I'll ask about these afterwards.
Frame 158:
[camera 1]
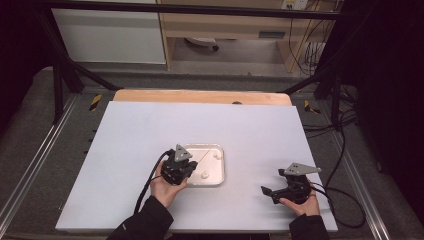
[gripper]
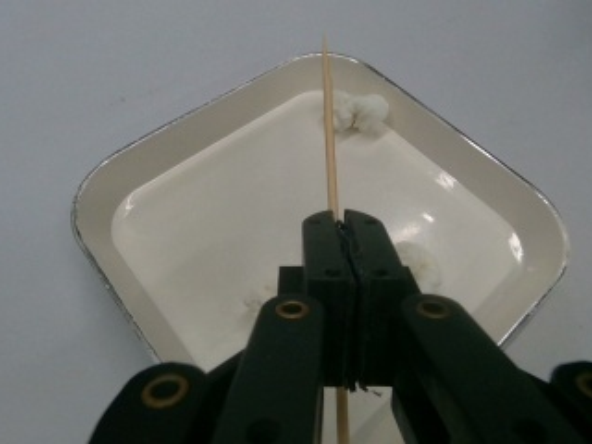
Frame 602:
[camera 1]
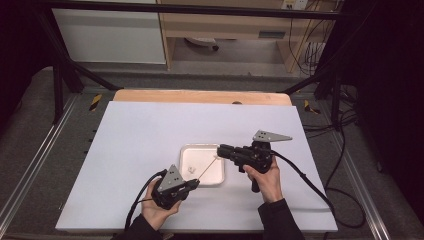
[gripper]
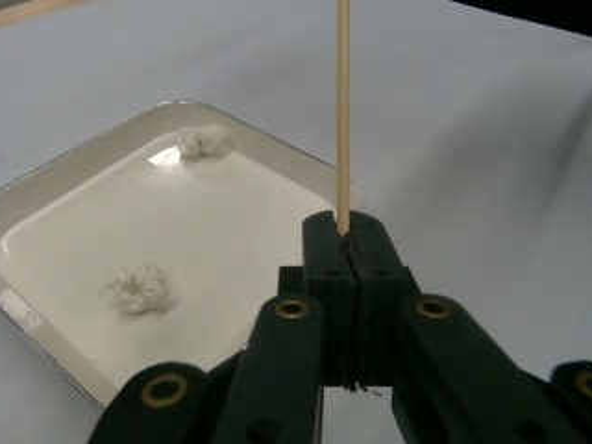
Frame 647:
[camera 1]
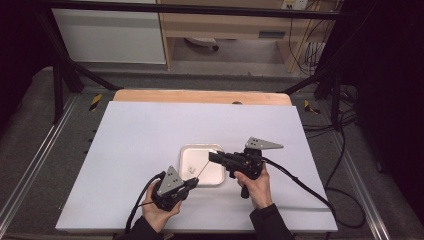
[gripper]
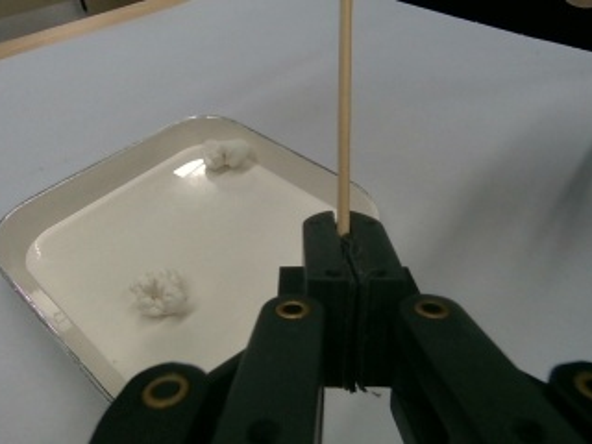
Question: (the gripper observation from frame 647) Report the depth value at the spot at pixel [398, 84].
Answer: about 33.5 centimetres

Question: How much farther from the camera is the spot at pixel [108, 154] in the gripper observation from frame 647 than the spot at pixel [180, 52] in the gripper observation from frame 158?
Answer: 3.8 centimetres

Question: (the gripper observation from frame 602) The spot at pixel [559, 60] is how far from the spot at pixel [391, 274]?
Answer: about 36.4 centimetres

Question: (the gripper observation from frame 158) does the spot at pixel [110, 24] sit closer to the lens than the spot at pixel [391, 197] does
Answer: nope

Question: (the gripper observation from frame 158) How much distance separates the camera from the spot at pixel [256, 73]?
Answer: about 21.9 centimetres

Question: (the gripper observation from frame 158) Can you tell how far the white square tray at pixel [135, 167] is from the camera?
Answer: about 17.1 centimetres

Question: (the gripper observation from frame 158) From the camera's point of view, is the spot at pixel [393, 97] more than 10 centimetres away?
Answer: yep

